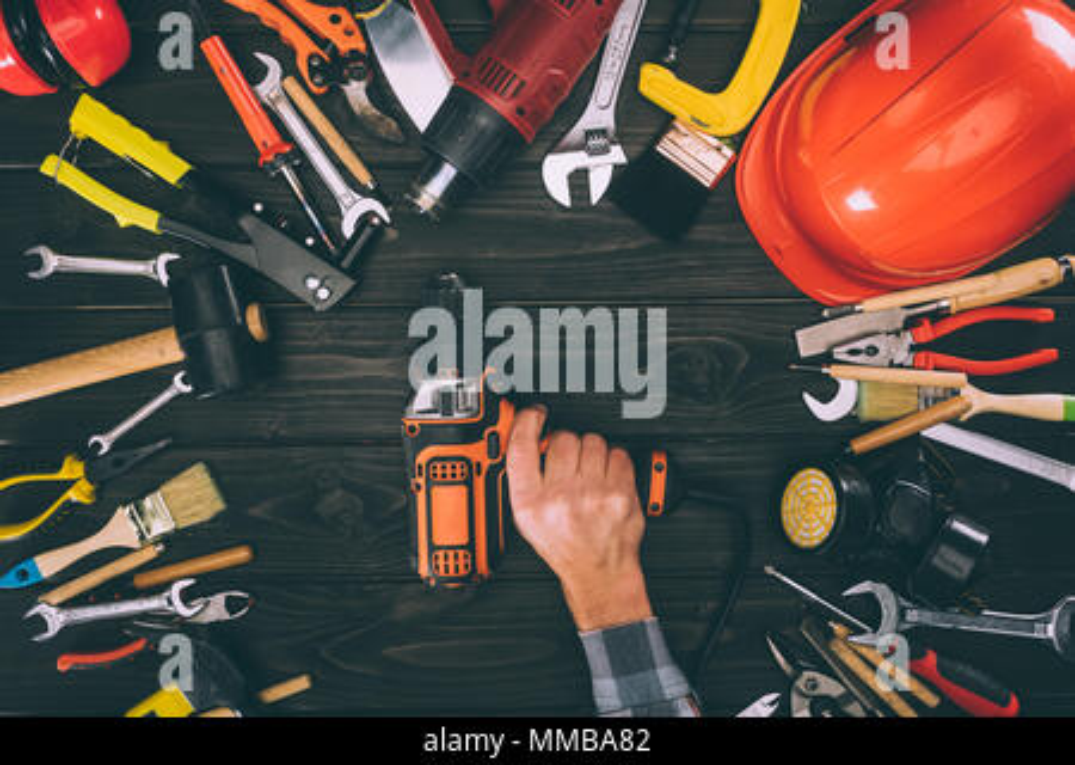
Q: Teleop here, how wide is the power tool at 478,479 so I can set the jaws in inches?
A: That'd be about 8.0 inches.
Q: Give me a length estimate for the wire cutter at 942,328. Report lengths in inches.
A: Looks like 6.8 inches.
